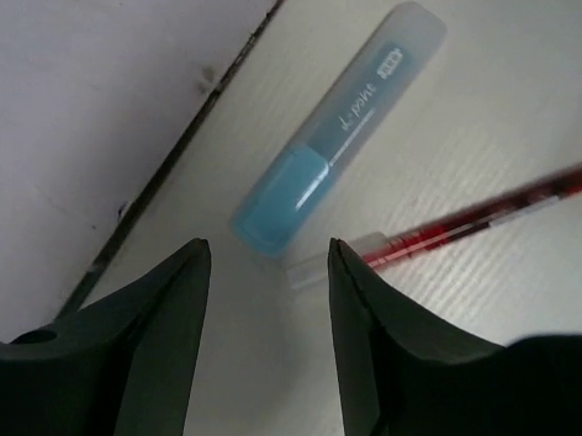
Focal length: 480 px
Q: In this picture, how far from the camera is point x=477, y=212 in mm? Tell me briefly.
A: Roughly 197 millimetres from the viewpoint.
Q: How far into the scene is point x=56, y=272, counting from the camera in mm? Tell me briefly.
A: 205 millimetres, roughly.
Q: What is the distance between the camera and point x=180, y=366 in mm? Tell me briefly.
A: Maybe 113 millimetres.
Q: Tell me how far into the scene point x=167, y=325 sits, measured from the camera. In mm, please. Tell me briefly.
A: That's 99 millimetres.
